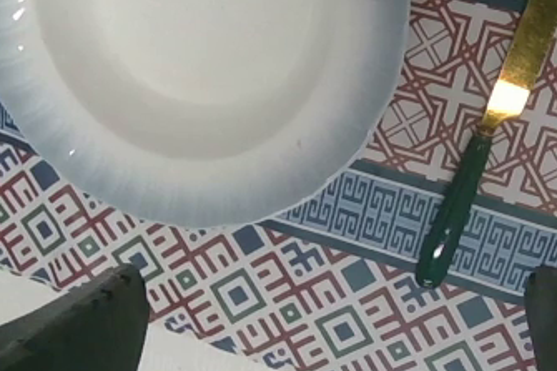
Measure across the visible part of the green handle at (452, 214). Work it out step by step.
Actual size ≈ 8.0 cm
Edge pixels: (424, 285), (484, 135)
Size in the image = √((484 - 424)² + (285 - 135)²) = 162 px
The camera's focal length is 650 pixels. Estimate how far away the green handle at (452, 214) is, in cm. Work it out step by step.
Depth = focal length · actual size / size in the image = 650 · 8.0 / 162 = 32.1 cm
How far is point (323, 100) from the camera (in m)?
0.279
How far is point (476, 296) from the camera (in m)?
0.326
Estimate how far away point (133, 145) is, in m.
0.311
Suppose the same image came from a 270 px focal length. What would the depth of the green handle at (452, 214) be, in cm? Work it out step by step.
Depth = focal length · actual size / size in the image = 270 · 8.0 / 162 = 13.3 cm
